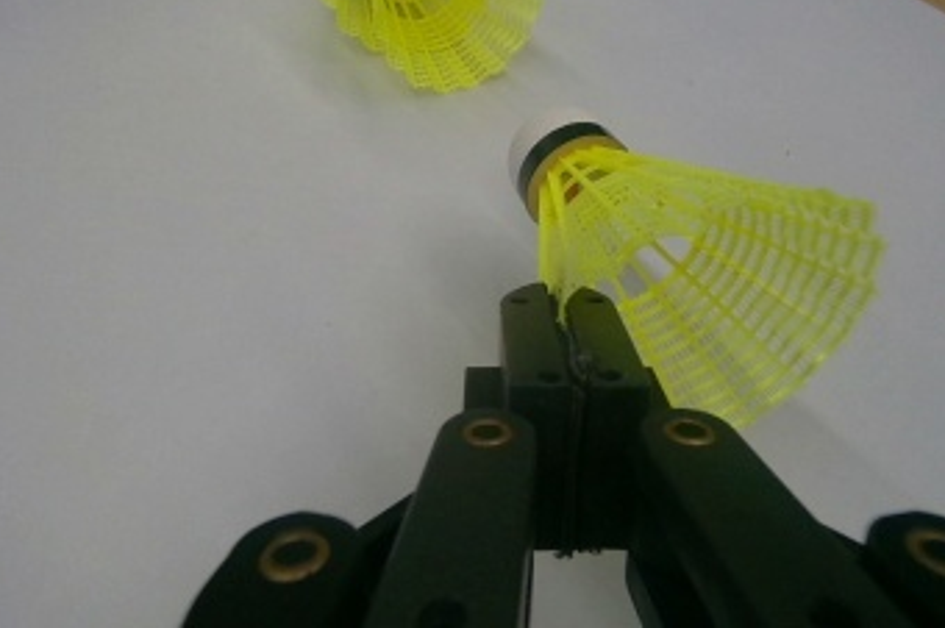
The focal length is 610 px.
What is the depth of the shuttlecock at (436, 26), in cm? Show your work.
True span ≈ 7.0 cm
Edge pixels: (340, 26), (532, 26)
Span in the image = 532 − 340 = 192 px
Distance from the camera = focal length × true span / span in the image = 610 × 7.0 / 192 = 22.2 cm
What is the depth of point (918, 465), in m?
0.151
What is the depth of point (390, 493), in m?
0.131
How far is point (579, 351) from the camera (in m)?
0.089
